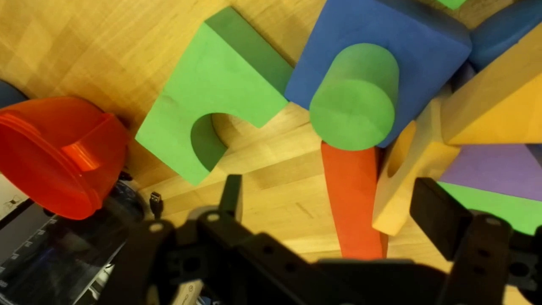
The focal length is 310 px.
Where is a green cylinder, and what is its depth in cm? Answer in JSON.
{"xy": [354, 114], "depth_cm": 14.0}
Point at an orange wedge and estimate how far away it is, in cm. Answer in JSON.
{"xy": [499, 101], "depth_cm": 11.9}
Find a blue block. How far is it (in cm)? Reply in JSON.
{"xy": [423, 55], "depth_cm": 15.6}
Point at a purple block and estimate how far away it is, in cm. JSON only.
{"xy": [493, 167], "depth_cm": 18.4}
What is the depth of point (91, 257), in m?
0.38
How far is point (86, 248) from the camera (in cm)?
37.4
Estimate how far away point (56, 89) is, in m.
0.35
